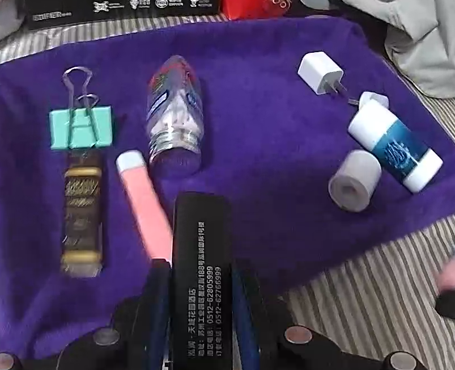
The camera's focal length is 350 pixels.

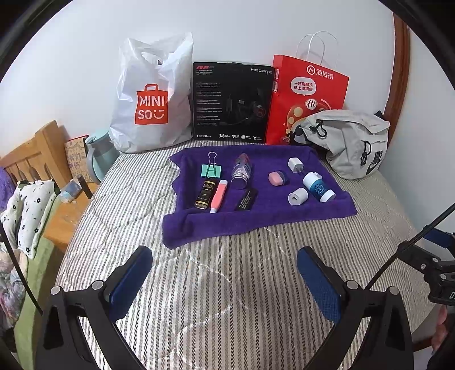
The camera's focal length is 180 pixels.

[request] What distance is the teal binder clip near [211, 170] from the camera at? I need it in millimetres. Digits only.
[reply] 372
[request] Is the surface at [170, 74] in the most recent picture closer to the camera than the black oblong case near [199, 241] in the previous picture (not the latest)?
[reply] No
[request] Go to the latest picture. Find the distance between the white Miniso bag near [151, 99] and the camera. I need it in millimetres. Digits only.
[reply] 338
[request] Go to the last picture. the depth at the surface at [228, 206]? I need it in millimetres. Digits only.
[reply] 321
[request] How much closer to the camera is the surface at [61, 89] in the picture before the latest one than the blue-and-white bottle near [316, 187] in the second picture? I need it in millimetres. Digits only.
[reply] 89
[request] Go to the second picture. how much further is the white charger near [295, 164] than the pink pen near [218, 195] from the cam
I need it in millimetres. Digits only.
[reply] 65
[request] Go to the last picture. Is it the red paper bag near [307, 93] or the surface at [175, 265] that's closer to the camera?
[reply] surface at [175, 265]
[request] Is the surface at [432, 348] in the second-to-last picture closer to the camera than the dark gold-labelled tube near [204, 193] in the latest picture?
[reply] Yes
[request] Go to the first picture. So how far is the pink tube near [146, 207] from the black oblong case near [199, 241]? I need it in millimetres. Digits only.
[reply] 80
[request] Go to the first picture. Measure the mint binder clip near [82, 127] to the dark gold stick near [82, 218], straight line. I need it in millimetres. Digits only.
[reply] 68
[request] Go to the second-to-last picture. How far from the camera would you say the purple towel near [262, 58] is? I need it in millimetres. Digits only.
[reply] 307
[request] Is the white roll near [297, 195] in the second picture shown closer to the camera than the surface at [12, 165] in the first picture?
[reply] No
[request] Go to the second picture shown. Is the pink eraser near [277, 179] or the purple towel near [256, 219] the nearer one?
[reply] purple towel
